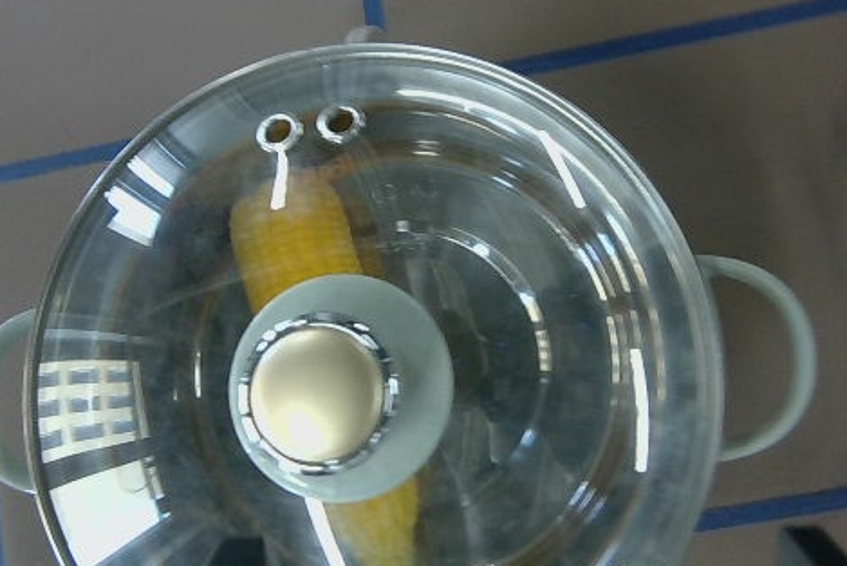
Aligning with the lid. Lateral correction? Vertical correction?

3.5 centimetres left and 2.7 centimetres up

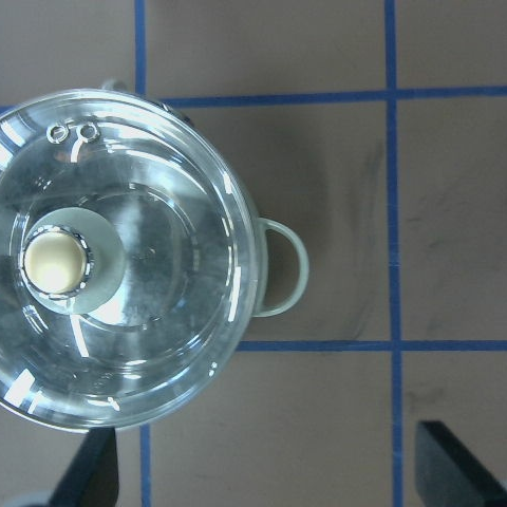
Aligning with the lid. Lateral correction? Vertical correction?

9.5 centimetres left and 3.5 centimetres up

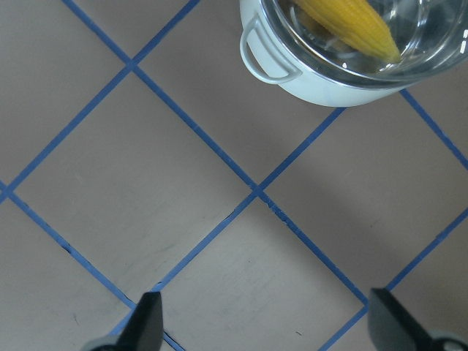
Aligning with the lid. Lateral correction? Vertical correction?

20.8 centimetres right and 20.2 centimetres up

